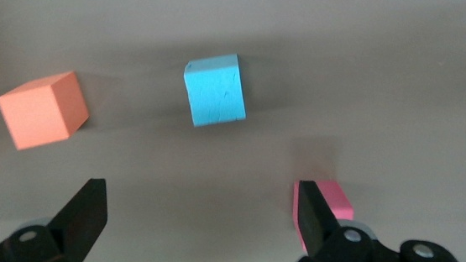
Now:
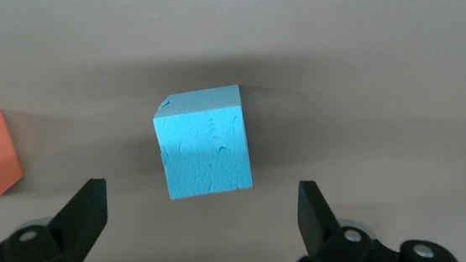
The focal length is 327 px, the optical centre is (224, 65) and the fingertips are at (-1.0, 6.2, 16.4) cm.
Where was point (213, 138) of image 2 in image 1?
[221, 87]
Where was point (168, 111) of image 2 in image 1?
[191, 70]
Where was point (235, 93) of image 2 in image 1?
[234, 59]
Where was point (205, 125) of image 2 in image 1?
[216, 79]
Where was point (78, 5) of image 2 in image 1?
out of view
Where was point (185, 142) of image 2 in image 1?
[203, 89]
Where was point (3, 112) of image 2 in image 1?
[76, 73]
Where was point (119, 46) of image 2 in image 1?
[156, 28]
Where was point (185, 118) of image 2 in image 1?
[203, 75]
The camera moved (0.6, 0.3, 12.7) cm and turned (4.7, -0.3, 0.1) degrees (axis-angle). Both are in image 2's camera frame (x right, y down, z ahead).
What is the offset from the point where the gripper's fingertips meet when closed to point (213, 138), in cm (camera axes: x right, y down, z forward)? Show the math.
Same point in image 1: (221, 87)
Lens distortion: small
With the camera's turn undone = (221, 87) rotated by (-4.7, 0.3, -0.1) degrees = (223, 114)
Parallax in y = 114 - 138 = -24 px
Pixels from centre = 114 - 65 = 49 px
Depth = (focal length * move down - pixels from centre * move ahead) / parallax = (327 * 0.3 - 49 * 12.7) / (-24) = (98.1 - 622.3) / (-24) = -524.2 / (-24) = 21.8 cm
Right of the camera = (x - centre x) * depth / focal length = (213 - 224) * 21.8 / 327 = -0.7 cm
Down from the camera = (y - centre y) * depth / focal length = (138 - 65) * 21.8 / 327 = 4.9 cm
Offset = (right, down, depth) - fingertips = (-0.7, 4.9, 21.8) - (-1.0, 6.2, 16.4) = (0.3, -1.3, 5.4) cm
Would closing now pinch that exact spot? no
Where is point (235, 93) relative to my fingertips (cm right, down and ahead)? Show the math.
Same point in image 1: (234, 59)
Lens distortion: small
With the camera's turn undone = (234, 59) rotated by (-4.7, 0.3, -0.1) degrees = (236, 86)
Parallax in y = 86 - 93 = -7 px, too small to triangulate
Depth: about 24.2 cm
Right of the camera = (x - centre x) * depth / focal length = (235 - 224) * 24.2 / 327 = 0.8 cm
Down from the camera = (y - centre y) * depth / focal length = (93 - 65) * 24.2 / 327 = 2.1 cm
Offset = (right, down, depth) - fingertips = (0.8, 2.1, 24.2) - (-1.0, 6.2, 16.4) = (1.8, -4.1, 7.8) cm
Would closing now pinch that exact spot? no
